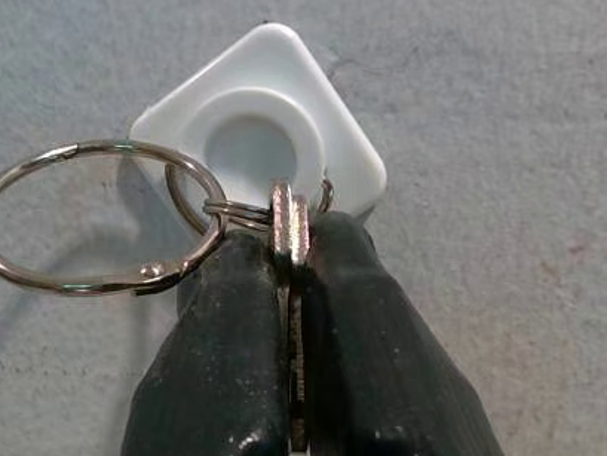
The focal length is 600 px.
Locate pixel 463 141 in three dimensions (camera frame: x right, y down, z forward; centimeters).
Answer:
(2.9, -1.6, 11.4)

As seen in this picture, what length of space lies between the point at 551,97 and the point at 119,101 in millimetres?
81

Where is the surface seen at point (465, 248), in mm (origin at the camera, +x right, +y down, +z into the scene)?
(31, 4, 119)

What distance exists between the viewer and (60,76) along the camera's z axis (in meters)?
0.117

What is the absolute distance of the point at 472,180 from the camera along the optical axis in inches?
4.56

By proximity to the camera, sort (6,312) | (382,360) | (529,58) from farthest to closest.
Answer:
1. (6,312)
2. (529,58)
3. (382,360)

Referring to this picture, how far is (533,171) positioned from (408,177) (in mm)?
22

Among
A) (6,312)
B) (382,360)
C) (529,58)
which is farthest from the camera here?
(6,312)

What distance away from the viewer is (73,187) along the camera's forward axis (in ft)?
0.403

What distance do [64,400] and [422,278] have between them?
0.087 m

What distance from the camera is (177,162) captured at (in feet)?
0.365

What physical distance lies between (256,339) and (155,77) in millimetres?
68

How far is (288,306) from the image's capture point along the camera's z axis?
10.3cm

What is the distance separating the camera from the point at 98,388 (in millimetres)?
136

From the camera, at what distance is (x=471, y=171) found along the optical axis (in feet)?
0.379

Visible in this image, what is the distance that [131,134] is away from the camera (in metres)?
0.116

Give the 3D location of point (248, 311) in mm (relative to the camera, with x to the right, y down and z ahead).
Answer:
(-7, 10, 73)

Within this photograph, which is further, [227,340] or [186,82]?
[186,82]

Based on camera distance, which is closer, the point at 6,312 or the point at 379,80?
the point at 379,80

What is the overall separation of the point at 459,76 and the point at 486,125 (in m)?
0.010

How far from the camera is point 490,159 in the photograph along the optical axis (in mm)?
115

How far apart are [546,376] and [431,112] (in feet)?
0.190

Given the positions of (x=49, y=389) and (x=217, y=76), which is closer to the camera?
(x=217, y=76)
